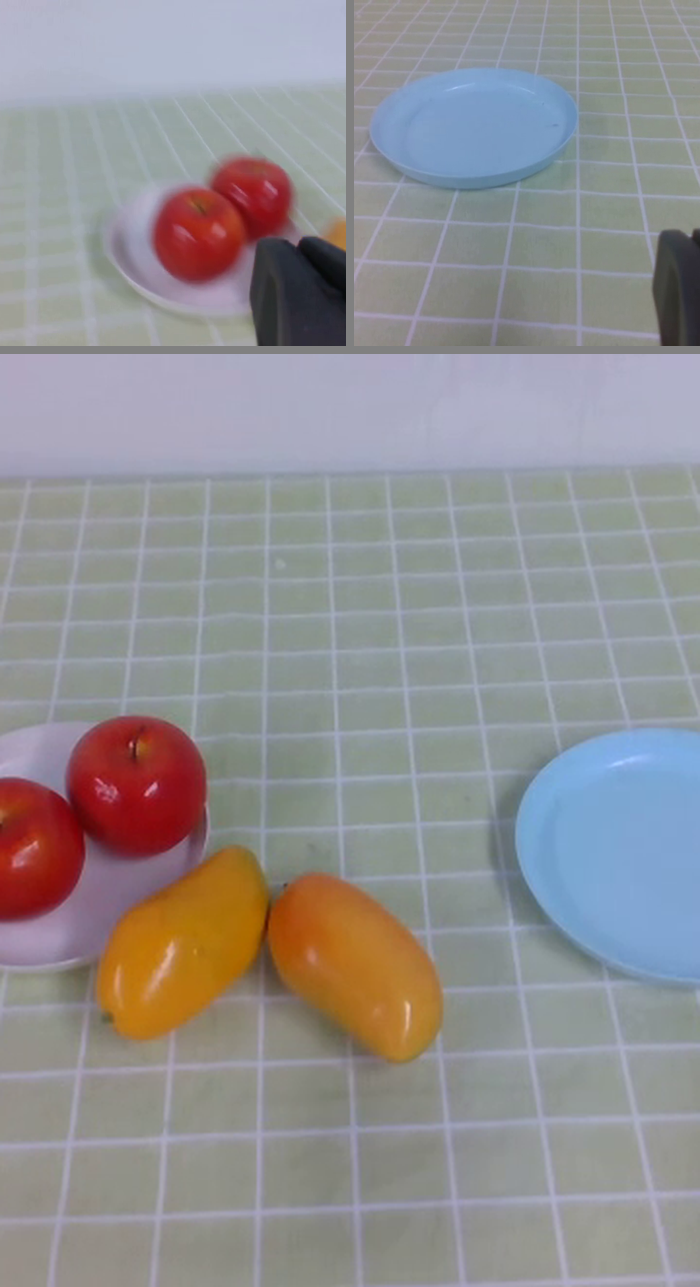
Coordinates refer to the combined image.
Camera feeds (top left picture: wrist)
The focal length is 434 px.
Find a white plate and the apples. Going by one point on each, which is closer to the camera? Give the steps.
White plate: at (128, 249), depth ≈ 43.6 cm
Apples: at (198, 232), depth ≈ 34.7 cm
Depths: 34.7 < 43.6
Closer: apples
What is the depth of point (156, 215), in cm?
38.5
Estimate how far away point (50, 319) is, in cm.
37.1
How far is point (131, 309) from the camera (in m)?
0.38
